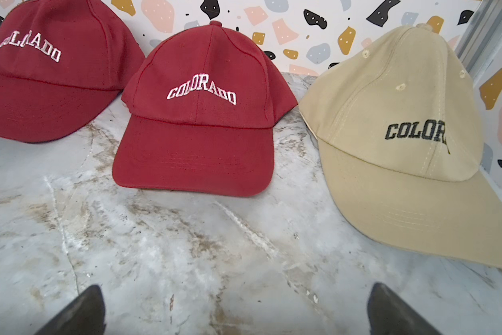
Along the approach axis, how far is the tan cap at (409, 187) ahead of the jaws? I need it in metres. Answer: Roughly 0.144 m.
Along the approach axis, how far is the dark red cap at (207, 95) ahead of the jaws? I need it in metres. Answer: Roughly 0.210 m.
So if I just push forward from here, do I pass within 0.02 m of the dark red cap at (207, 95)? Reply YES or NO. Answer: NO.
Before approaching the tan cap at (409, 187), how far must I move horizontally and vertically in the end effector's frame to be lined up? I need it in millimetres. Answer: Right 157 mm / down 55 mm.
